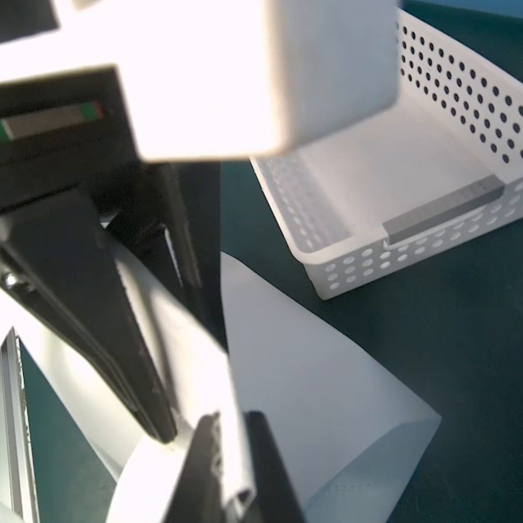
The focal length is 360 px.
**What's the straight-line gap from fingertip to the basket at 442,168? Reply in plain English.**
Right now, the basket at 442,168 is 14.4 inches from the gripper tips.

